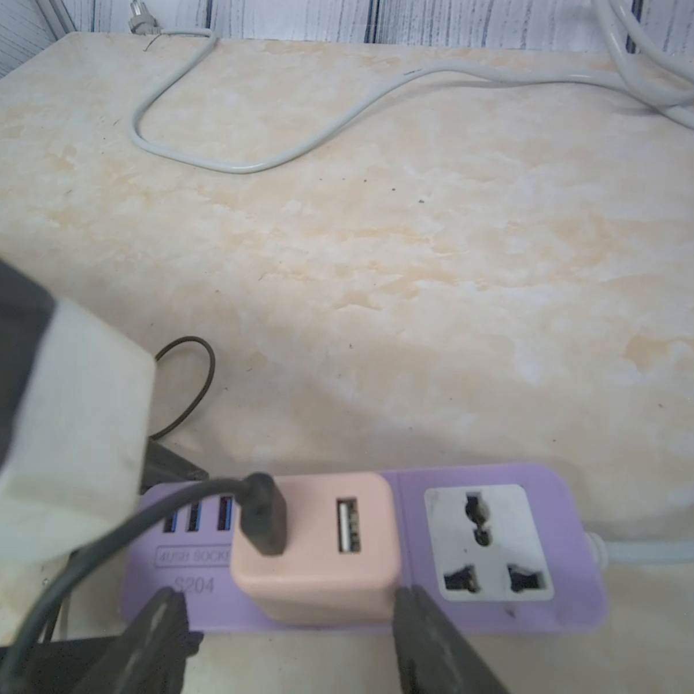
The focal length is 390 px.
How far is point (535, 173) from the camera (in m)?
0.246
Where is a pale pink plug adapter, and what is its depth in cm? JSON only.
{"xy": [331, 582], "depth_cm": 9.0}
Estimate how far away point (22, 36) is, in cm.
54.0
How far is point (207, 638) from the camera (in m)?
0.145
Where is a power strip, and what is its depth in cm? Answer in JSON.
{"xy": [532, 586], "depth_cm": 11.0}
